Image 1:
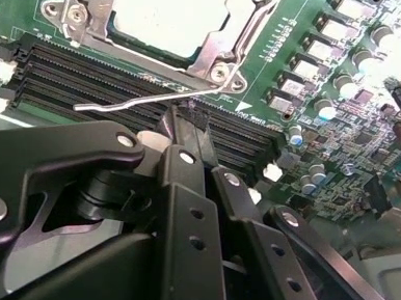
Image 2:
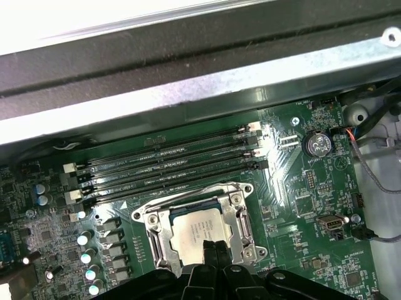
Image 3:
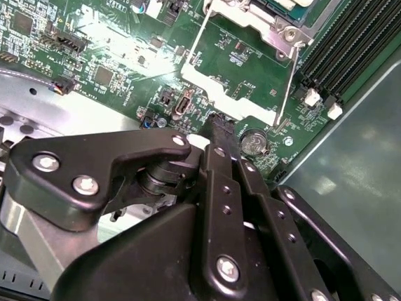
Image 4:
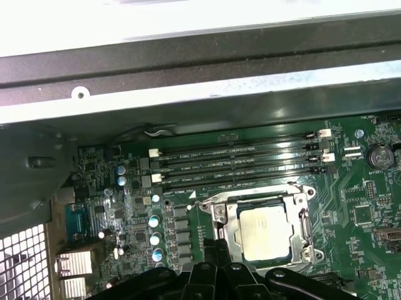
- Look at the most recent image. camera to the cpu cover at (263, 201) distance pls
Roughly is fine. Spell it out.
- two hundred eleven millimetres
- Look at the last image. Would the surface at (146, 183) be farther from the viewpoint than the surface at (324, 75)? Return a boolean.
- true
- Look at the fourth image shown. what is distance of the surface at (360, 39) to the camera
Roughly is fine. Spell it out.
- seventy millimetres
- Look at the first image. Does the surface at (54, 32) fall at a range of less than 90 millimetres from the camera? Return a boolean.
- false
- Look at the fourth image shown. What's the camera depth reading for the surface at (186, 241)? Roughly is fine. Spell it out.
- two hundred eleven millimetres
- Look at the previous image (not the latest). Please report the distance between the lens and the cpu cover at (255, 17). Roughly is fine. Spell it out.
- one hundred sixty-seven millimetres
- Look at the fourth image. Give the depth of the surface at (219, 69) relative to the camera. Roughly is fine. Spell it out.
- seventy-one millimetres
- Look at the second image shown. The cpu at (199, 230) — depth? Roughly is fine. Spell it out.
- one hundred ninety-eight millimetres
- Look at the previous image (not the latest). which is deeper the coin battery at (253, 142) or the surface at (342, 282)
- the coin battery at (253, 142)
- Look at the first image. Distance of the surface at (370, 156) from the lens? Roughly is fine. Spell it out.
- two hundred thirty-five millimetres
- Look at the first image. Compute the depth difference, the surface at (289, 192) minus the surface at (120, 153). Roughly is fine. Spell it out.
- one hundred forty-eight millimetres
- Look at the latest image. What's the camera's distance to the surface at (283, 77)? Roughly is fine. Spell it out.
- seventy-one millimetres
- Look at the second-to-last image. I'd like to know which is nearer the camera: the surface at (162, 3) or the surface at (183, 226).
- the surface at (183, 226)
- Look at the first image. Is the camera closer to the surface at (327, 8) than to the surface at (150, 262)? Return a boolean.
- false
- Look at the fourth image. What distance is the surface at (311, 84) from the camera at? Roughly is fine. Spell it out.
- seventy-one millimetres
